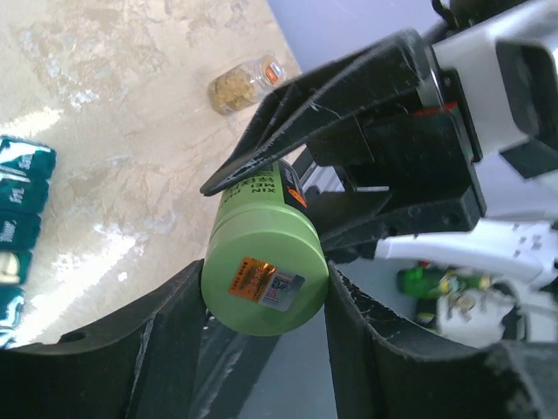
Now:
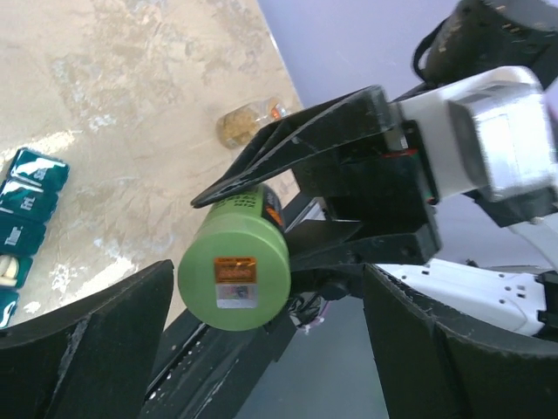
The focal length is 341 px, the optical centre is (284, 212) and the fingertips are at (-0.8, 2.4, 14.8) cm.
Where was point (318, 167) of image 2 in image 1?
[336, 133]
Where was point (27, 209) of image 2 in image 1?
[17, 202]
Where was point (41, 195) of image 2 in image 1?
[30, 185]
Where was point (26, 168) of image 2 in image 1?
[8, 157]
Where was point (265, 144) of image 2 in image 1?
[275, 114]
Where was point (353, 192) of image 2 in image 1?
[379, 158]
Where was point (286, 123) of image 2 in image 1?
[296, 87]
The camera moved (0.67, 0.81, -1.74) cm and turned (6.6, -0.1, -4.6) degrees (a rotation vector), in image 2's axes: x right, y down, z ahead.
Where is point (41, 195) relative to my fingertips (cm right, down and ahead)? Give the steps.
In image 1: (30, 185)
Lens distortion: small
With the camera's turn undone = (30, 185) rotated by (-6.6, 0.1, 4.6) degrees = (34, 204)
Disparity in y = 204 - 195 = 9 px, too small to triangulate
Depth by eye ~ 28.6 cm
Right of the camera ~ -20.7 cm
Down from the camera ~ -1.5 cm
Offset = (right, down, depth) - fingertips = (-20.7, -1.5, 28.6) - (-0.8, 2.4, 14.8) = (-19.9, -3.9, 13.8) cm
Between the fingers? no
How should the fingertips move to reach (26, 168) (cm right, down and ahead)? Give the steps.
In image 1: (8, 157)
Lens distortion: small
With the camera's turn undone = (8, 157) rotated by (-6.6, 0.1, 4.6) degrees = (17, 175)
Disparity in x = 17 - 26 = -9 px, too small to triangulate
Depth by eye ~ 28.1 cm
Right of the camera ~ -21.6 cm
Down from the camera ~ -3.6 cm
Offset = (right, down, depth) - fingertips = (-21.6, -3.6, 28.1) - (-0.8, 2.4, 14.8) = (-20.8, -6.0, 13.3) cm
Between the fingers? no
